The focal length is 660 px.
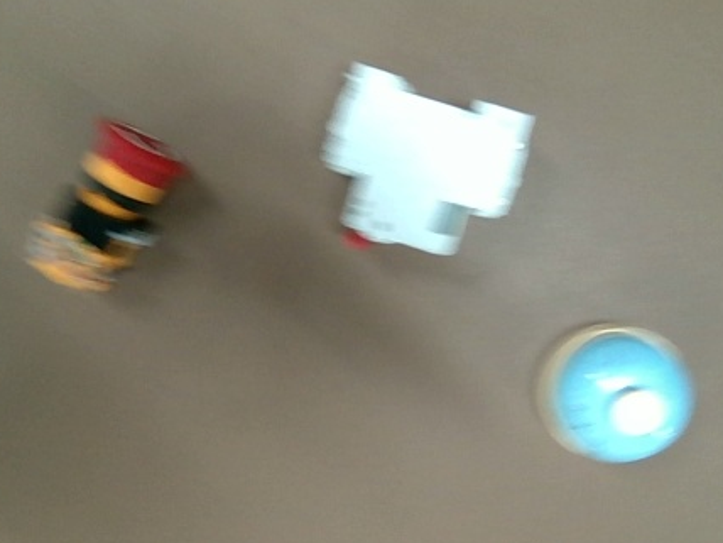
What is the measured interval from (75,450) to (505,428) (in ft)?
0.741

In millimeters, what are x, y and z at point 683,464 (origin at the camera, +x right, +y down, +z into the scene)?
(158, 95, 314)

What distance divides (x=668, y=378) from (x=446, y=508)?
0.409 feet

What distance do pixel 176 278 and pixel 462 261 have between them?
141 millimetres

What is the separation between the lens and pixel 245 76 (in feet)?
1.037

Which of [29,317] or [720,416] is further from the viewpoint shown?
[29,317]

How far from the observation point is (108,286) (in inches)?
13.00

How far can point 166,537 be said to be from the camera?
0.339m

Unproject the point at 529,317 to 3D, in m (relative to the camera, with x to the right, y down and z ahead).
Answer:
(0.081, 0.022, 0.315)

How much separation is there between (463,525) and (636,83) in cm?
22.7

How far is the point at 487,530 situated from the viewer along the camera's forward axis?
12.79 inches

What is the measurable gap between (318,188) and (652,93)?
0.520 ft

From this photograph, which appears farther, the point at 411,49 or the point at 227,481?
the point at 227,481

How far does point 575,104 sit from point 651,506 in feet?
0.653

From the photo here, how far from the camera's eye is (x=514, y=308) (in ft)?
1.034

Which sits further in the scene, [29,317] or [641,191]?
[29,317]

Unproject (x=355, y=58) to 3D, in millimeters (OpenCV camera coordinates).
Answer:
(-3, -98, 311)

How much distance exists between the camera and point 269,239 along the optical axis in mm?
322

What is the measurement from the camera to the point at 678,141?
11.93 inches

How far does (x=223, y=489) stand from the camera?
33.4 cm

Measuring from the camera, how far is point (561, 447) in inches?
12.55
